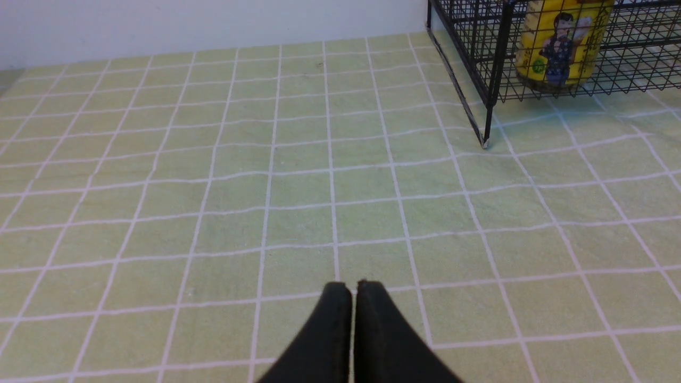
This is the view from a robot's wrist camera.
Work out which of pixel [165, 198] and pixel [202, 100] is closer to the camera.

Pixel [165, 198]

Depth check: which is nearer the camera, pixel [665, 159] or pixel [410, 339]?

Pixel [410, 339]

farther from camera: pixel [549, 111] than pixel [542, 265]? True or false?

True

